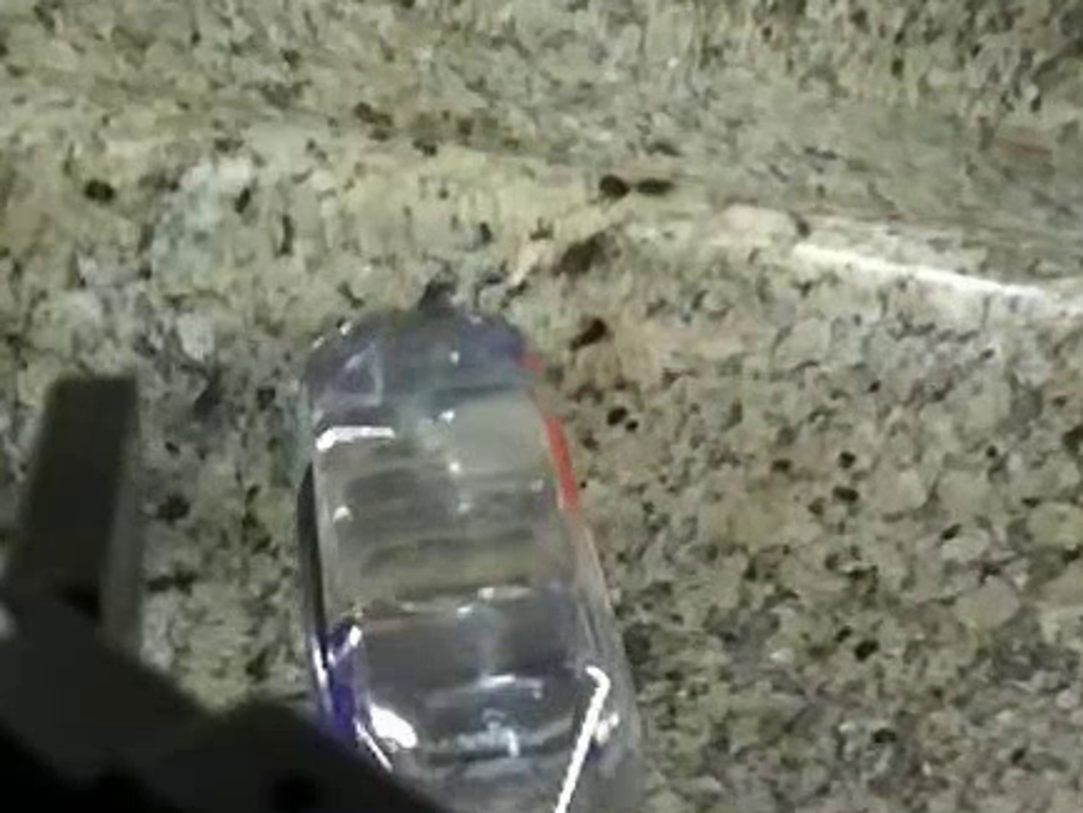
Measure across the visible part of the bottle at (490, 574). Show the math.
Physical span ≈ 6.3 cm
Edges: (303, 626), (595, 546)
Span in the image = √((595 - 303)² + (626 - 546)²) = 303 px
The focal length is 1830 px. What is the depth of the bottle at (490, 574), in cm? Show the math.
Distance from the camera = focal length × physical span / span in the image = 1830 × 6.3 / 303 = 38.0 cm
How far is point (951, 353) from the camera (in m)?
0.482
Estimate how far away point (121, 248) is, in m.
0.449
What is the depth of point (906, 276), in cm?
47.0
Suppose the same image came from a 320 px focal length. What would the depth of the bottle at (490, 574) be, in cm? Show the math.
Distance from the camera = focal length × physical span / span in the image = 320 × 6.3 / 303 = 6.7 cm
